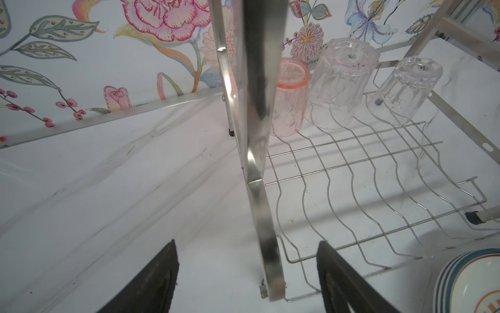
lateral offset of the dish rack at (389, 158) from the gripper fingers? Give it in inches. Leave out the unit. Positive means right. 9.6
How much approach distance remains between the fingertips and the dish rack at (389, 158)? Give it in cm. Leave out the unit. 19.6
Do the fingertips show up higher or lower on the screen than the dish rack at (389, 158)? lower
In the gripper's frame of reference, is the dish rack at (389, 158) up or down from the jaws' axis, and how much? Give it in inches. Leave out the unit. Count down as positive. 2.1
